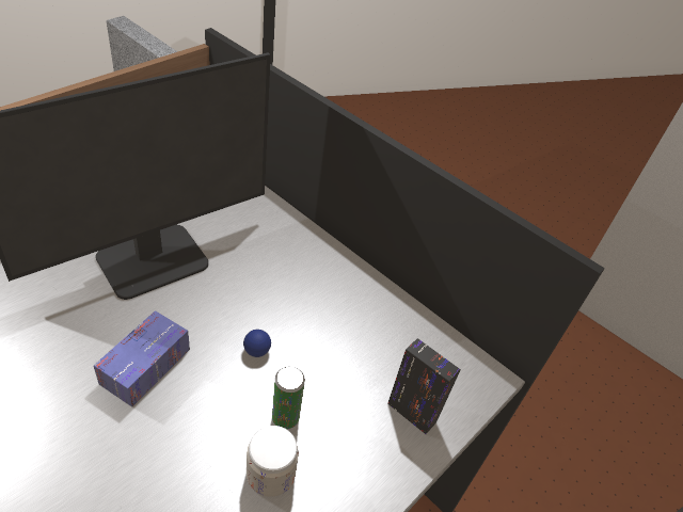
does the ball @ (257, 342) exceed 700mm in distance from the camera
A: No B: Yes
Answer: B
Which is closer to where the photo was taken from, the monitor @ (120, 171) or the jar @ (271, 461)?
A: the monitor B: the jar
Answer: B
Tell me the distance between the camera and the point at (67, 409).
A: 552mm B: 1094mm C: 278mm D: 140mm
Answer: B
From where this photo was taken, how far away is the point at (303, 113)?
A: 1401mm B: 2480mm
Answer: A
